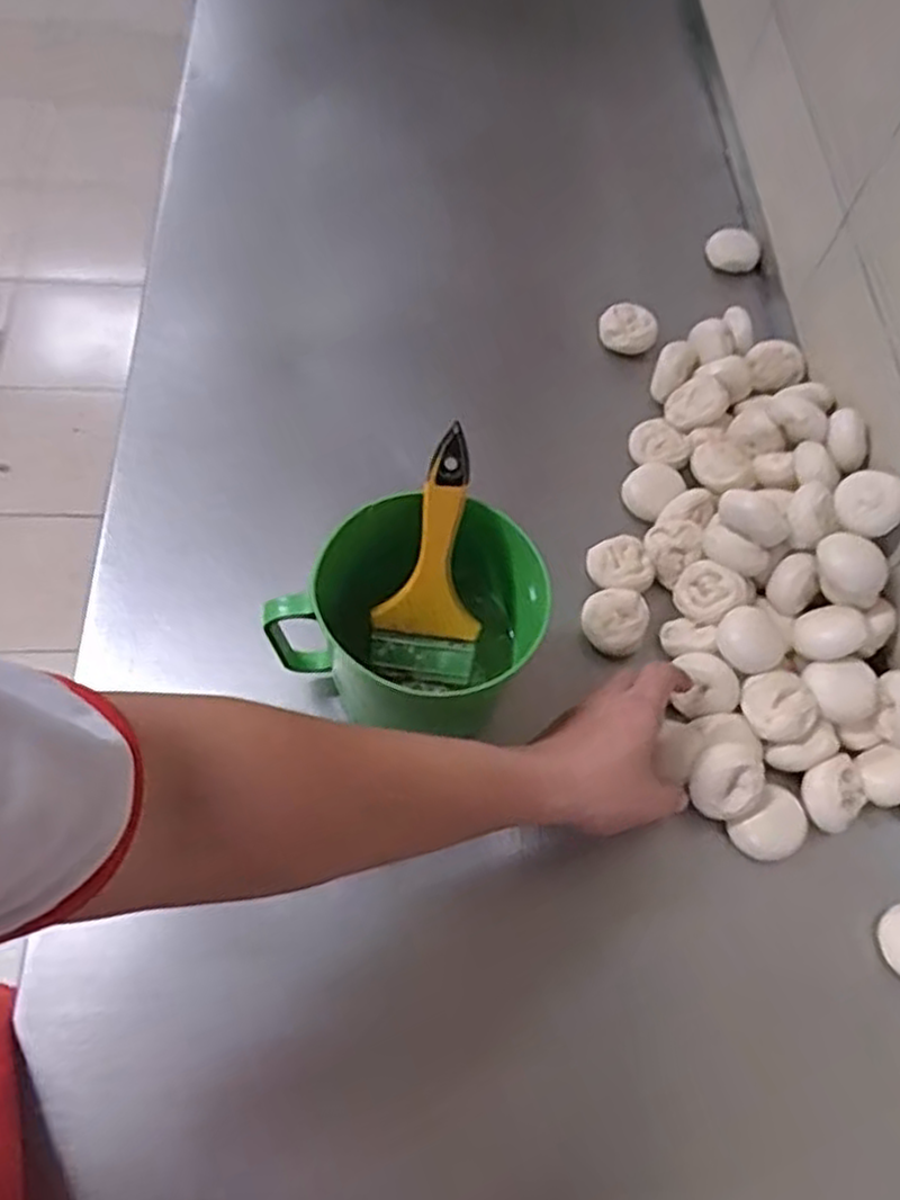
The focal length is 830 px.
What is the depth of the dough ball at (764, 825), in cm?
58.0
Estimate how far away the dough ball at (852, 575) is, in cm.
62.7
